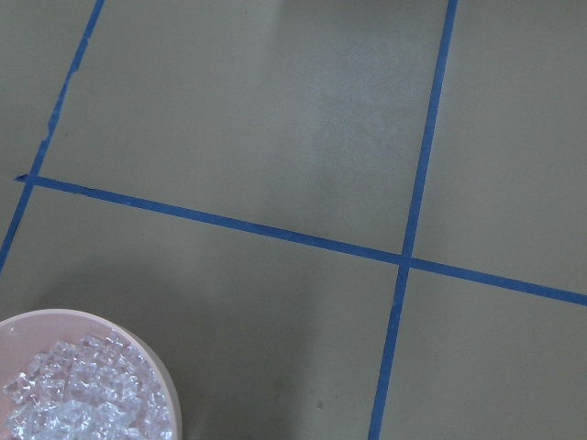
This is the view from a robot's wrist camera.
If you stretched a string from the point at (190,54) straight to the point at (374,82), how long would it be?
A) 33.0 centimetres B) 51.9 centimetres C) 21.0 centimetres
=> C
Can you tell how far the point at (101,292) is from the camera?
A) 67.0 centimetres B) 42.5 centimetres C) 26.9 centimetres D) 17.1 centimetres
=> B
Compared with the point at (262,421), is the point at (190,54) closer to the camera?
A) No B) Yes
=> A
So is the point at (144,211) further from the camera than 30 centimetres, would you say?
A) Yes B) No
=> A
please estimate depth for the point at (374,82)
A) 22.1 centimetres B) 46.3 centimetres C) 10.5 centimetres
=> B
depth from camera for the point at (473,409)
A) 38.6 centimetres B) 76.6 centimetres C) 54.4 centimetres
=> A
